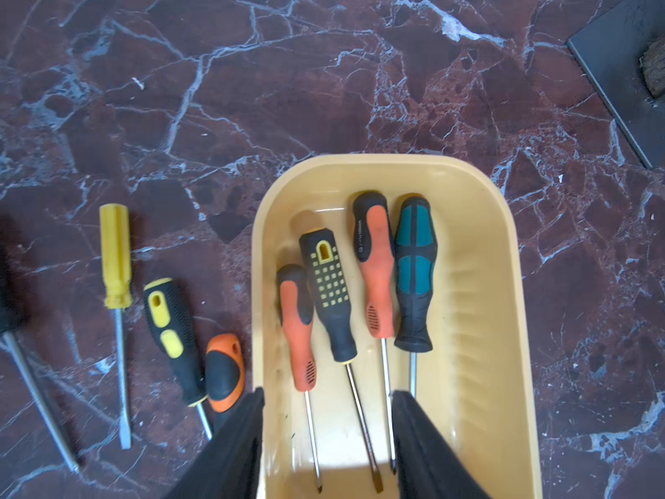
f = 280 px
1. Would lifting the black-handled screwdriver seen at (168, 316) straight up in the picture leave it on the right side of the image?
no
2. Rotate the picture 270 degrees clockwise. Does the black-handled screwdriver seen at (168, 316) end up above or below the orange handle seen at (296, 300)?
below
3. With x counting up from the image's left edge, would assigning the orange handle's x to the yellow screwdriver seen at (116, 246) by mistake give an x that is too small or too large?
too large
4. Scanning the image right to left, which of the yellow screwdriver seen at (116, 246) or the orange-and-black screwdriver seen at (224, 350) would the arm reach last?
the yellow screwdriver
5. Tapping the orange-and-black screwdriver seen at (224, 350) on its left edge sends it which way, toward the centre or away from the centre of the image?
toward the centre
